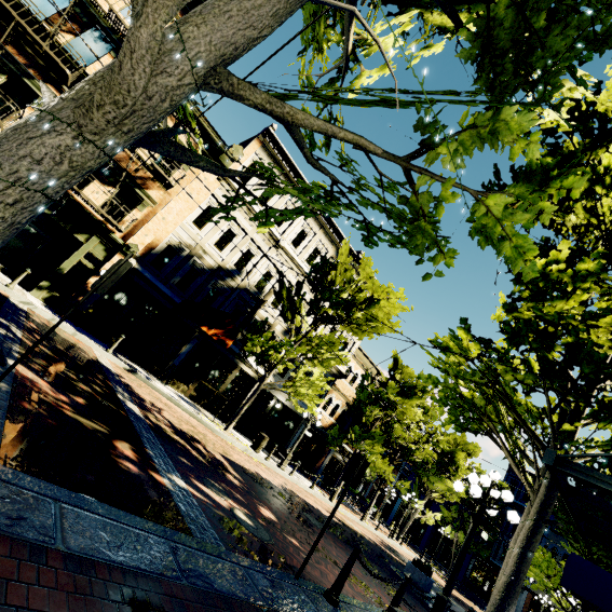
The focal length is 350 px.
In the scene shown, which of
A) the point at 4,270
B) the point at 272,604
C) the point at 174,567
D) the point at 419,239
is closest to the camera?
the point at 419,239

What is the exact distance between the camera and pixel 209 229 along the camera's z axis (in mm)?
18935

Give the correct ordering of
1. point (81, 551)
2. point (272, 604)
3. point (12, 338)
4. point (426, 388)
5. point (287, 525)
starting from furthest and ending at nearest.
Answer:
point (426, 388) → point (287, 525) → point (12, 338) → point (272, 604) → point (81, 551)

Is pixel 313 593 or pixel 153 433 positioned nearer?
pixel 313 593

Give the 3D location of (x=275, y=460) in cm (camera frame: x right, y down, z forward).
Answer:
(-175, 925, 2110)

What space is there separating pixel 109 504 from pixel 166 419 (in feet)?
23.8

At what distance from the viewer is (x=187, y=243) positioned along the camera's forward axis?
18.1m

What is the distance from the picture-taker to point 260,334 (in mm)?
17784

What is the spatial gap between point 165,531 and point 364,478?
4991 centimetres

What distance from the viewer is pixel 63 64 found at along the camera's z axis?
13780mm

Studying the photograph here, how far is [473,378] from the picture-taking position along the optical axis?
8.37m

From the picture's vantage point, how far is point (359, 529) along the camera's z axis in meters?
19.2

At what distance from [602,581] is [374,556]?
7.67 metres

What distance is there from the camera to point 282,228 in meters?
21.6

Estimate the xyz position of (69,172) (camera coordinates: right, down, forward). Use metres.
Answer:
(-1.05, -0.60, 1.57)

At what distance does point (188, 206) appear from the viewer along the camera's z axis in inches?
706

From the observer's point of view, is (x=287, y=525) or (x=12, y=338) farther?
(x=287, y=525)

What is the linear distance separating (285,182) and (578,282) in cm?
587

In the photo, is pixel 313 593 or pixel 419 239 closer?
pixel 419 239

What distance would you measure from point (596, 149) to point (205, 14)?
10.2m

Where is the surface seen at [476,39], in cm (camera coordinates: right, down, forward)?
(135, -211, 262)

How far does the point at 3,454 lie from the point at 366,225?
4.25 meters

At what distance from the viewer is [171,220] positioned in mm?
16977
